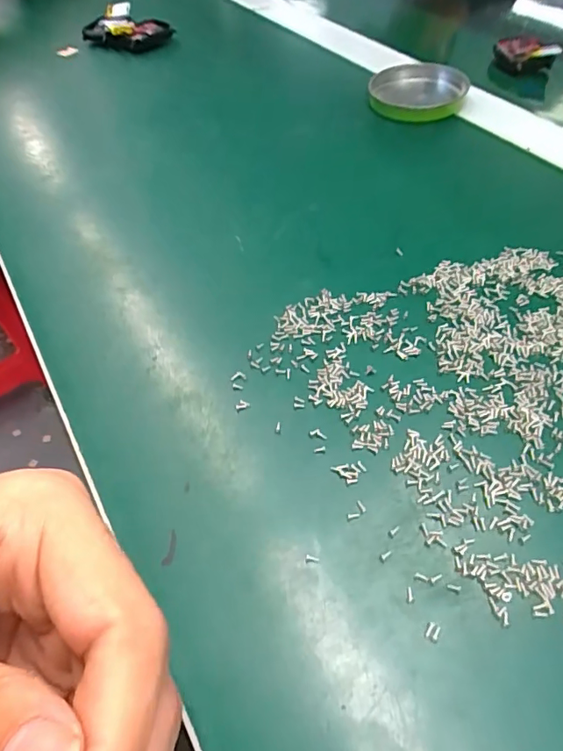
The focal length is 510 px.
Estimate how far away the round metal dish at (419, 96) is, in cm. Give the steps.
Opposite edges: (367, 92), (468, 92)
True span ≈ 7.1 cm
Span in pixels = 468 − 367 = 101 px
Distance = focal length × true span ÷ span in pixels = 510 × 7.1 ÷ 101 = 35.9 cm
